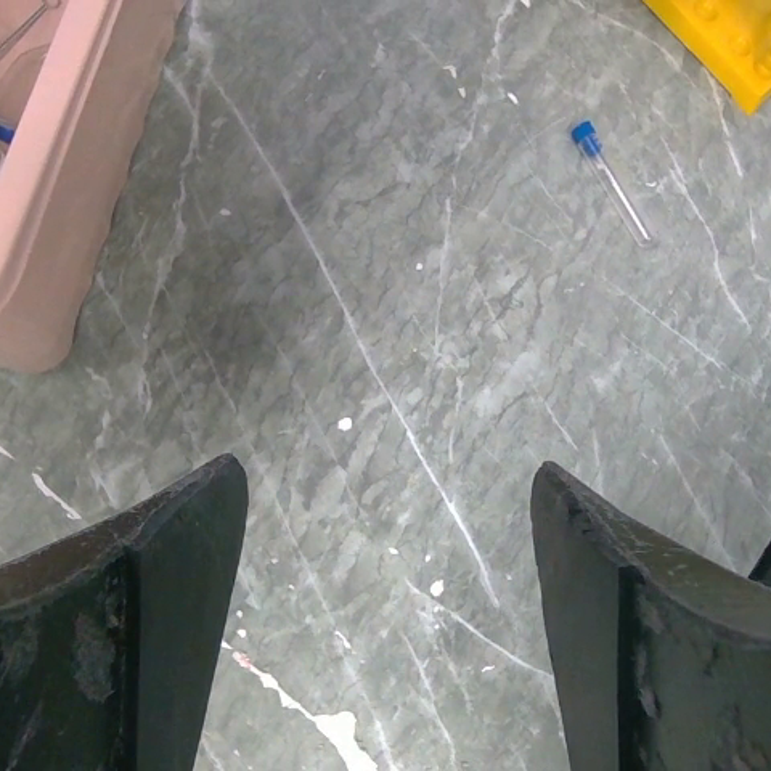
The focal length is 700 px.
From the hand's current position, the pink tub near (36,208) is to the left.
In the gripper's forward direction, the gap from the tips to the pink tub measures 9.5 cm.
